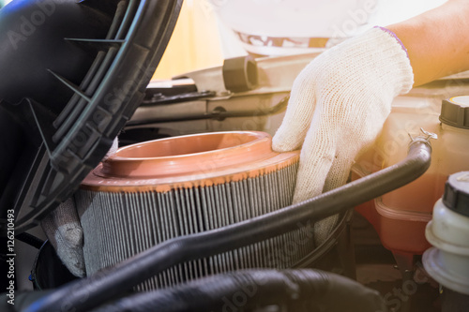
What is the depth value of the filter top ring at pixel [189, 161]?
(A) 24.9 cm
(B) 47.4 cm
(B) 47.4 cm
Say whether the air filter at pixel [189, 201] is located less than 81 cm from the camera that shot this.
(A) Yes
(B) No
(A) Yes
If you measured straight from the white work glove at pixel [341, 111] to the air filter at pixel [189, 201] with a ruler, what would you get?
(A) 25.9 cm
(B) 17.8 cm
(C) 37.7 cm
(B) 17.8 cm
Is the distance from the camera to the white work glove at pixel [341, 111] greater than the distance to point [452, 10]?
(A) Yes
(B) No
(B) No
